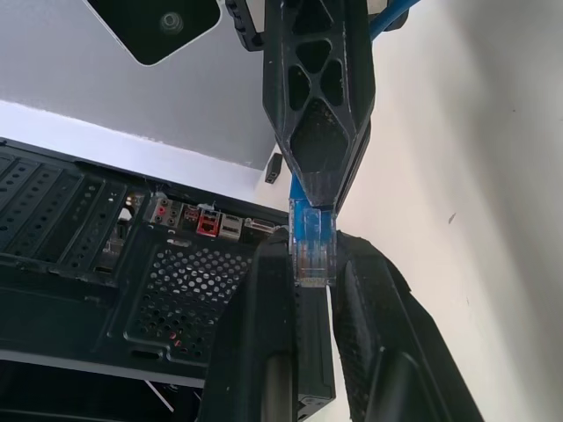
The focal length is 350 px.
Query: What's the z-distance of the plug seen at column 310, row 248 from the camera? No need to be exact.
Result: 85 millimetres
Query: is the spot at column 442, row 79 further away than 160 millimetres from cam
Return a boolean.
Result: true
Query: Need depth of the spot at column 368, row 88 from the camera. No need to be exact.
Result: 78 millimetres
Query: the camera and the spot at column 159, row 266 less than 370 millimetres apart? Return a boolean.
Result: true
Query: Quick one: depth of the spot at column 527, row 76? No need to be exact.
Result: 165 millimetres
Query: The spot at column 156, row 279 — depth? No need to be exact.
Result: 272 millimetres
